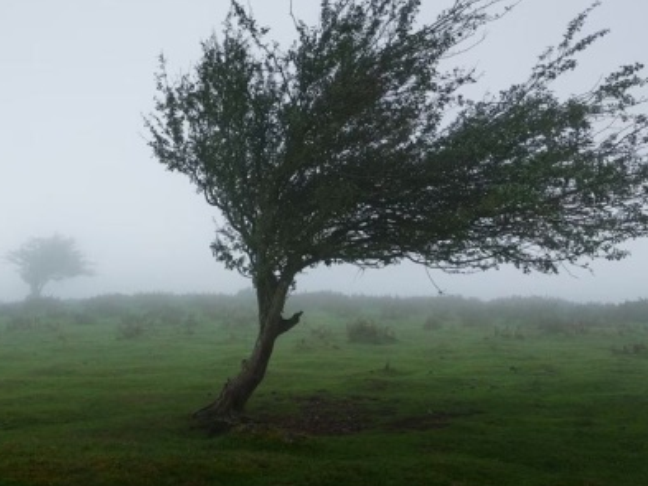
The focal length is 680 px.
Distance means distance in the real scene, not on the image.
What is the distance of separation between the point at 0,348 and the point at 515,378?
3778 cm

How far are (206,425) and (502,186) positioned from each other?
12.8m

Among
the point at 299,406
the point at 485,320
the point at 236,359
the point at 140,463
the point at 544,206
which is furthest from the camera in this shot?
the point at 485,320

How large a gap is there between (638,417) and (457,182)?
37.6 feet

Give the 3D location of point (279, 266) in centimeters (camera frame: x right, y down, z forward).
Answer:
(-162, 78, 2421)

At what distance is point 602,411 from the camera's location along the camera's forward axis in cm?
2786

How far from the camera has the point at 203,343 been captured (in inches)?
2108

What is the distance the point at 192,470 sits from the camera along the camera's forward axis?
18011mm

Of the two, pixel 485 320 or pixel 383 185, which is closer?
pixel 383 185

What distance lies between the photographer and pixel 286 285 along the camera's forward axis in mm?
24965

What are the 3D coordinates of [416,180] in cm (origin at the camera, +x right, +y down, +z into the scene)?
(304, -214, 2298)

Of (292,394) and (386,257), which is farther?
(292,394)

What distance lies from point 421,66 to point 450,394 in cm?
1487

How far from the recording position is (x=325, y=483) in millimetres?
17517

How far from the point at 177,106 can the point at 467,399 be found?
17068mm

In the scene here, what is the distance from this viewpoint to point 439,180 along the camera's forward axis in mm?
22952

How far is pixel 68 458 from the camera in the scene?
18920 millimetres

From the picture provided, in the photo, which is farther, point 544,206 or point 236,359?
point 236,359

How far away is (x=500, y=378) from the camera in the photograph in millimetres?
35991

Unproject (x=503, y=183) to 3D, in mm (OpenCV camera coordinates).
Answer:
(5576, -1923, 21886)

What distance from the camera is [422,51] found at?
918 inches

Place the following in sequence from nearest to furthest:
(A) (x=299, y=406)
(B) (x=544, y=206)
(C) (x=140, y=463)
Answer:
1. (C) (x=140, y=463)
2. (B) (x=544, y=206)
3. (A) (x=299, y=406)

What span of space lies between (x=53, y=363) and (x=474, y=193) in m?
30.3
